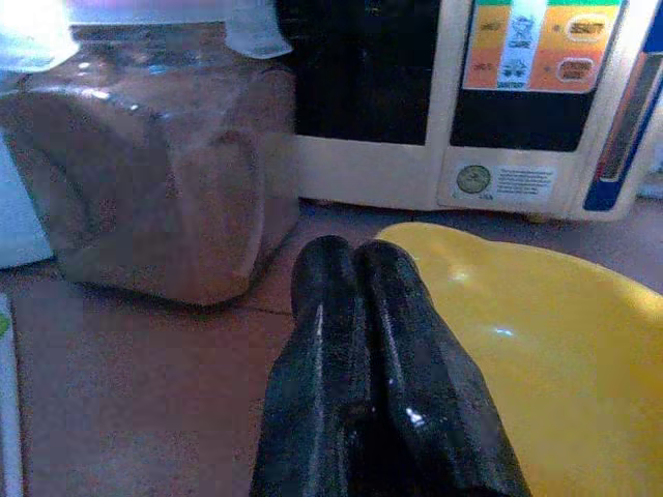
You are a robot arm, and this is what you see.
<question>Find the distance between the spot at x=34, y=74 and the camera. I need it in inches. Tell me briefly.</question>
<answer>The spot at x=34, y=74 sits about 6.2 in away.</answer>
<question>Please tell me the depth of the spot at x=24, y=274 as seen from the camera. I need it in inches. Tell me briefly.</question>
<answer>The spot at x=24, y=274 sits about 9.3 in away.</answer>
<question>How much distance separates the camera from the spot at x=540, y=93 in inches? Tell me briefly.</question>
<answer>About 8.6 in.</answer>
<question>Which has the lower depth value, the spot at x=249, y=285 or the spot at x=80, y=138? Tell me briefly.</question>
<answer>The spot at x=80, y=138.</answer>
